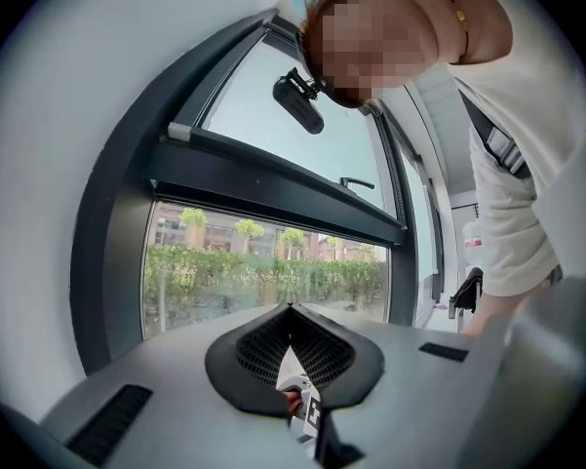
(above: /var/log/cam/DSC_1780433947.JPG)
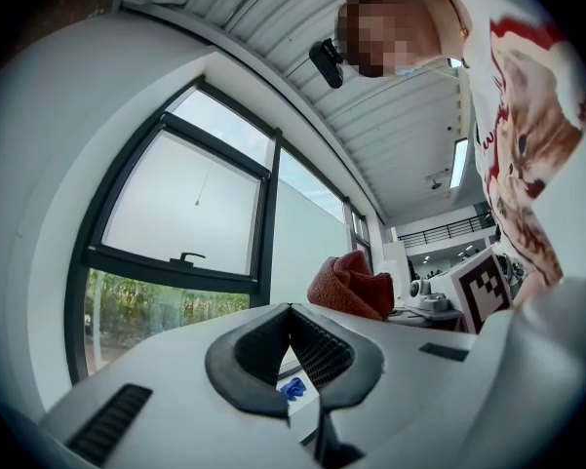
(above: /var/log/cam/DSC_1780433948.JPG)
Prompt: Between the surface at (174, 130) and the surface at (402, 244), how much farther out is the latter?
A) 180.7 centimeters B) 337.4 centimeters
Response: A)

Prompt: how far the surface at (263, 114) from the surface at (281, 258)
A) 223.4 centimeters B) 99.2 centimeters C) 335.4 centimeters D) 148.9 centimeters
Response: D)

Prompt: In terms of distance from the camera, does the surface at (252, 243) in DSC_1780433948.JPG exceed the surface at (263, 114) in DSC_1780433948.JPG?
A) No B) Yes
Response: A)

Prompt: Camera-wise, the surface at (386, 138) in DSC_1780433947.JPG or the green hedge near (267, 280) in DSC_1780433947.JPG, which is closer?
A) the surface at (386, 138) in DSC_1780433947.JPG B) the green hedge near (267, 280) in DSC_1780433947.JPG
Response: B)

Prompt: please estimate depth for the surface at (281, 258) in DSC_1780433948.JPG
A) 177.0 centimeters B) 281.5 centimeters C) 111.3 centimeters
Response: C)

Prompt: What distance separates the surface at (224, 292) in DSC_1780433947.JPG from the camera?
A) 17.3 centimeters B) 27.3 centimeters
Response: B)

